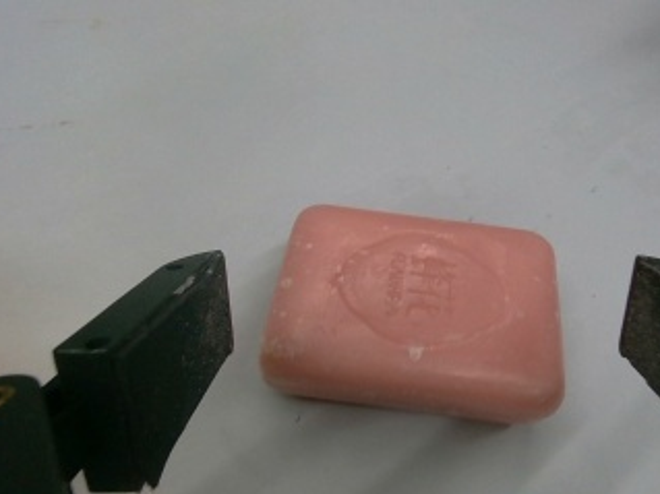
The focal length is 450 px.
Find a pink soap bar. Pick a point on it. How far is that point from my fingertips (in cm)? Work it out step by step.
Where the fingertips would meet: pixel (419, 278), depth ~ 11.4 cm
Pink soap bar: pixel (414, 319), depth ~ 11.3 cm
Ahead = object depth - fingertip depth = 11.3 - 11.4 = -0.1 cm
Right of the fingertips ~ -0.1 cm
Down from the fingertips ~ 1.0 cm
Straight-line distance = sqrt(ahead**2 + right**2 + down**2) = sqrt((-0.1)**2 + (-0.1)**2 + 1.0**2) = 1.0 cm
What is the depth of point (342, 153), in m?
0.181
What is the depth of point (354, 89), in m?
0.202
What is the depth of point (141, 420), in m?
0.064
